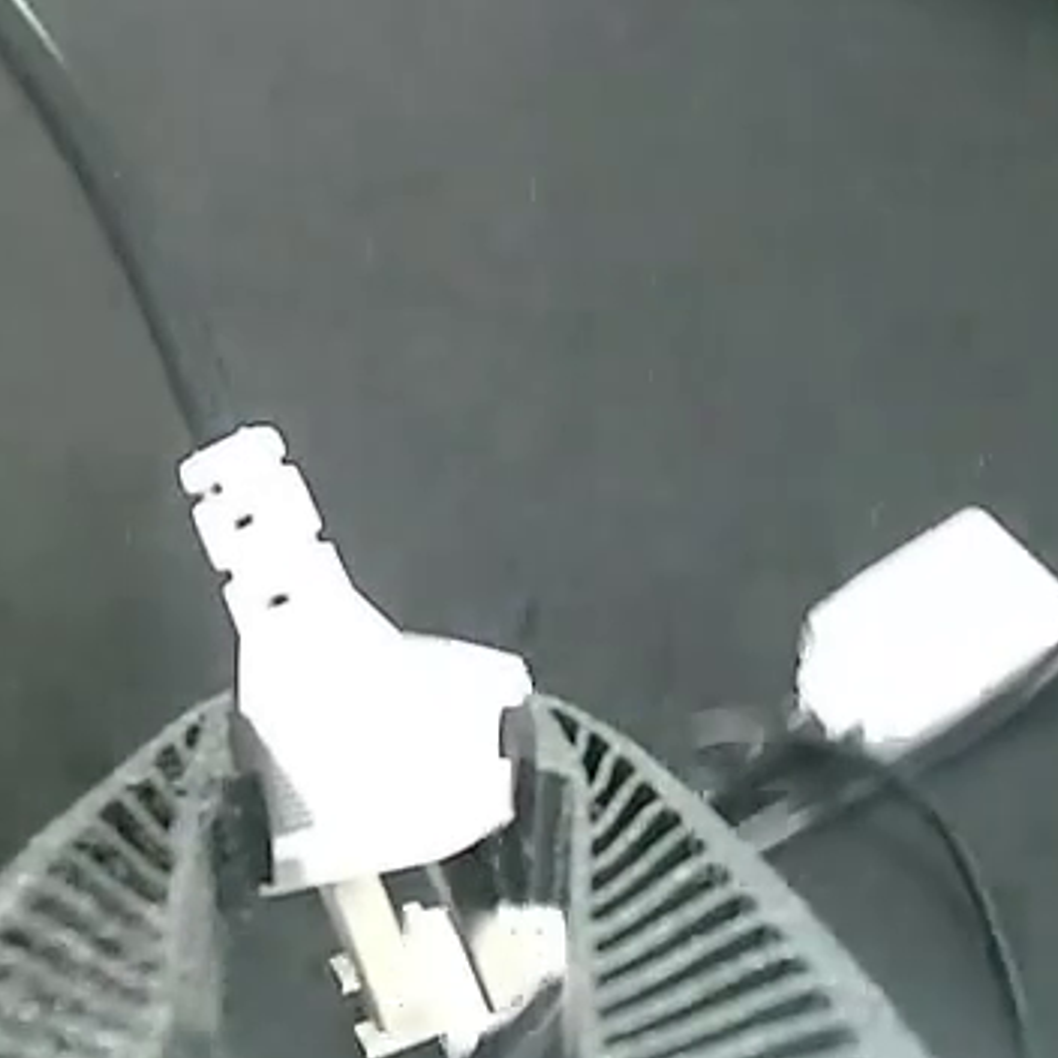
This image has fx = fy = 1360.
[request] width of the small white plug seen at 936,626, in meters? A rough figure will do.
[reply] 0.03 meters.
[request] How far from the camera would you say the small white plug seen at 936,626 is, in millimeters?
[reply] 274 millimeters.
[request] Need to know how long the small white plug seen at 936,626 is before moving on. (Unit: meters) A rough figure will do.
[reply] 0.06 meters.
